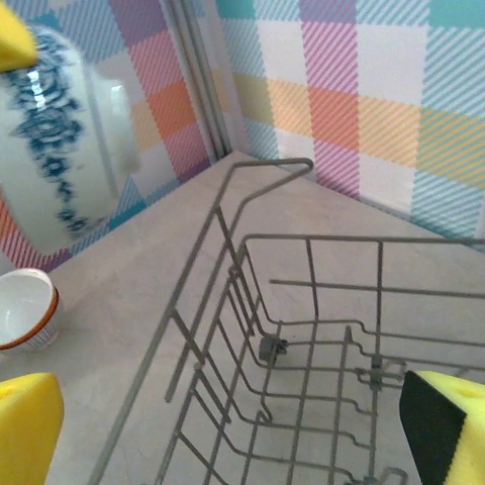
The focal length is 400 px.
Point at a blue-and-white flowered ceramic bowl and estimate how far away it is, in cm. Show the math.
Pixel: (54, 121)
Endpoints: (25, 69), (105, 220)
Span in pixels = √((105 - 25)² + (220 - 69)²) = 171 px
Physical span ≈ 7.3 cm
Depth = focal length × physical span / span in pixels = 400 × 7.3 / 171 = 17.1 cm
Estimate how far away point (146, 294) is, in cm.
58.5
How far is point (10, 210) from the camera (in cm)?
15.9
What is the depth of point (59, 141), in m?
0.160
